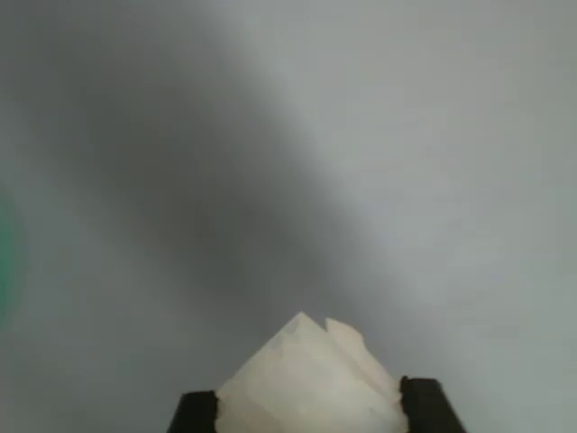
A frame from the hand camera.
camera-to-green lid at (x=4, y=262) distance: 18.4cm
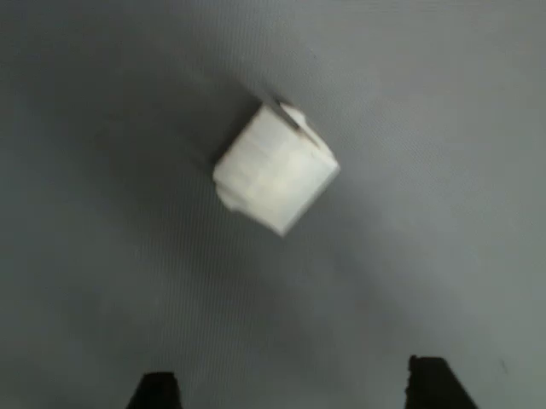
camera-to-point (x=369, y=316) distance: 16.3cm
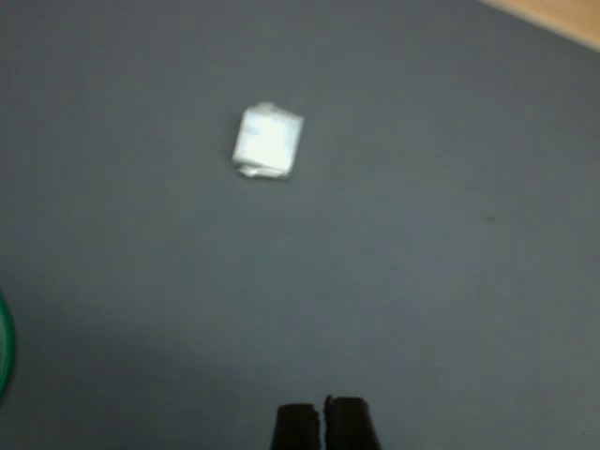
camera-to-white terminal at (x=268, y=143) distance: 23.9cm
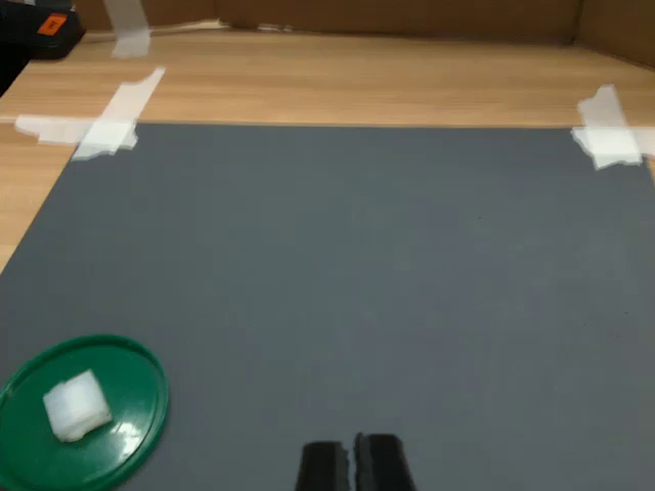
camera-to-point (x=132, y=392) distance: 31.2cm
